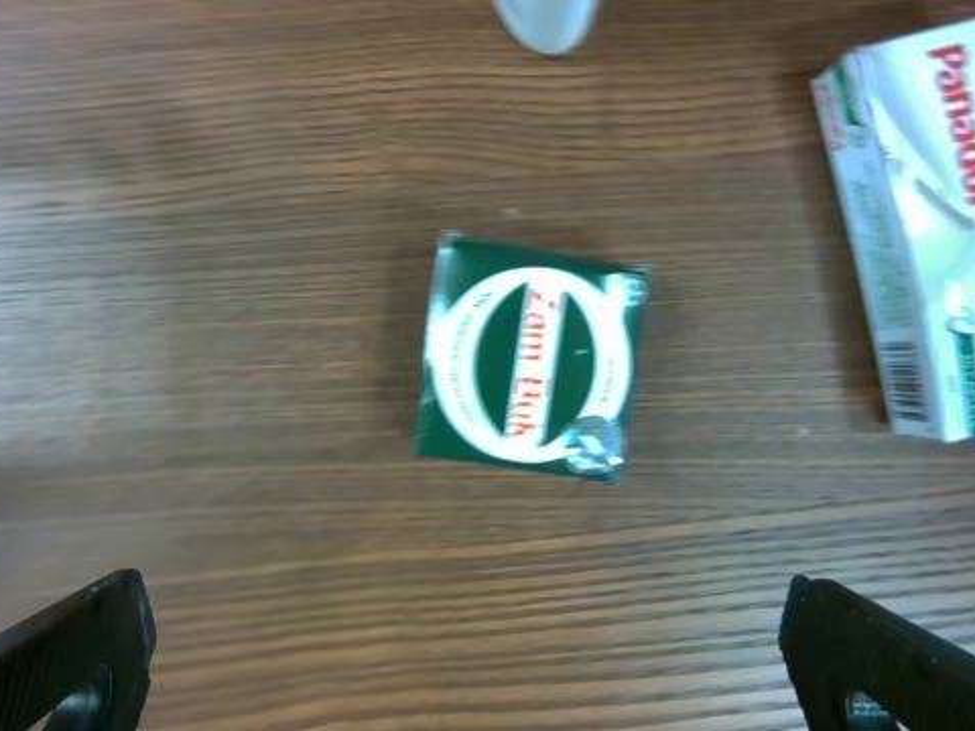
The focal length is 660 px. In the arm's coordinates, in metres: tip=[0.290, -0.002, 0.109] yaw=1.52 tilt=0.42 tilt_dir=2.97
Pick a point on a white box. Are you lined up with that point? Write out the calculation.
White box: pixel (929, 94)
Going straight down, the gripper lands at: (466, 466)
Offset right in the picture ≈ 0.133 m
Offset up in the picture ≈ 0.112 m
Picture right, in the arm's axes = (cos(yaw), sin(yaw)) = (cos(1.52), sin(1.52)) = (0.051, 0.999)
Picture up, in the arm's axes = (-sin(yaw), cos(yaw)) = (-0.999, 0.051)
Move = offset right · picture right + offset up · picture up = 0.133 · (0.051, 0.999) + 0.112 · (-0.999, 0.051) = (-0.105, 0.139) m
Target = tip + move = (0.290, -0.002) + (-0.105, 0.139) = (0.185, 0.137) m
Distance to move = √((-0.105)² + 0.139²) = 0.174 m
Lined up (within 0.02 m)? 0.174 ≥ 0.02, so no
